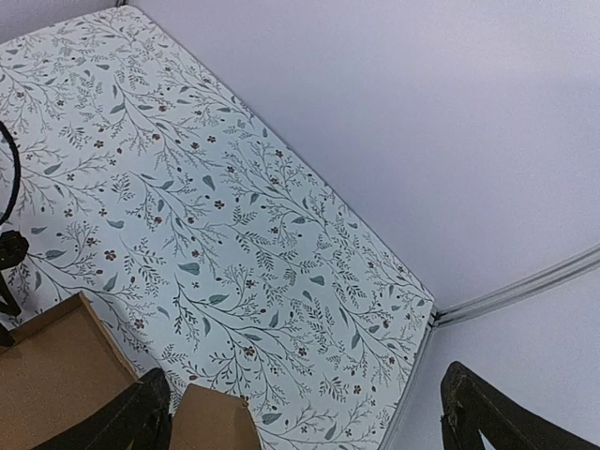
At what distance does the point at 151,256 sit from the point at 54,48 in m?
0.518

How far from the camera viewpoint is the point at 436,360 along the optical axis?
0.615 m

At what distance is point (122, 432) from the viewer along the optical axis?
0.062 metres

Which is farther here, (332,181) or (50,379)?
(332,181)

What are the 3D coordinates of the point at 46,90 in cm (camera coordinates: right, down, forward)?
(-47.2, -24.6, 42.5)

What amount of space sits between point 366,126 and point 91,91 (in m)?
0.528

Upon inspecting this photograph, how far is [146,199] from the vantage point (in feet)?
1.510

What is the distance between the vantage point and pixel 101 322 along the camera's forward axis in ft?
1.145

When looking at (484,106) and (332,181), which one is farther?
(332,181)

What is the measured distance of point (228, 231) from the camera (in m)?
0.514

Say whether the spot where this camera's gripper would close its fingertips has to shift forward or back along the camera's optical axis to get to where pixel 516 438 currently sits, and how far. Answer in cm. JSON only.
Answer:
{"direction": "back", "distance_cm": 4.3}

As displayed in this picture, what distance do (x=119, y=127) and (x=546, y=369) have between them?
2.736 ft

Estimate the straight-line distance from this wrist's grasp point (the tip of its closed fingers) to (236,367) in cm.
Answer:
37.3

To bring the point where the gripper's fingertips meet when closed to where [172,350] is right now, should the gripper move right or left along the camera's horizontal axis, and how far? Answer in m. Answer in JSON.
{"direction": "left", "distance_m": 0.175}

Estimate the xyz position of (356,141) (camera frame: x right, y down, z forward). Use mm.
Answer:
(106, -158, 595)

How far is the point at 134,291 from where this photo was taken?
0.392 m

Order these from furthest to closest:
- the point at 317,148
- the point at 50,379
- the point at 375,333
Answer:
the point at 317,148
the point at 375,333
the point at 50,379

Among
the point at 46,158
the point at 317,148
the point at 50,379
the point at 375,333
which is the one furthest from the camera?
the point at 317,148

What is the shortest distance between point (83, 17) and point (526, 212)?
3.455ft

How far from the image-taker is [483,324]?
0.597 meters

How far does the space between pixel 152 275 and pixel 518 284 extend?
0.688m

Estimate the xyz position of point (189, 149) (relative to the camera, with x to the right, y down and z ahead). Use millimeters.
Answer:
(-201, -133, 544)

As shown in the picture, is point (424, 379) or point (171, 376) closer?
point (171, 376)

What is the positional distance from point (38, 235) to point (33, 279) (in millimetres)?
64

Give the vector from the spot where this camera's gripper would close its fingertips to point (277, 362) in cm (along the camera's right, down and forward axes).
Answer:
(-3.8, 15.8, 36.1)

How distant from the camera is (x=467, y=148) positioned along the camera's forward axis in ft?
1.603

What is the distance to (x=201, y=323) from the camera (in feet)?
1.388
